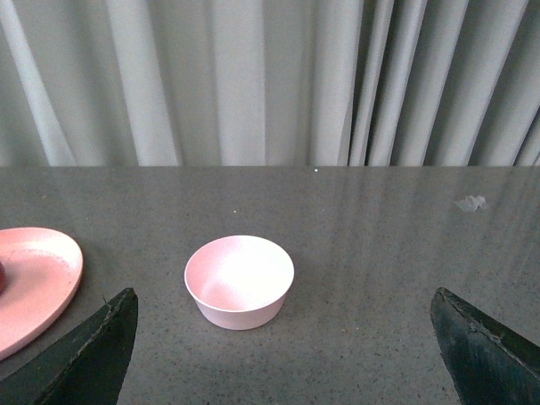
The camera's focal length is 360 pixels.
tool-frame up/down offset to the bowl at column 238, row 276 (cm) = down by 21.7
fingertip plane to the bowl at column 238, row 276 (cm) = 27.3
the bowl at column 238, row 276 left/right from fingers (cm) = left by 3.0
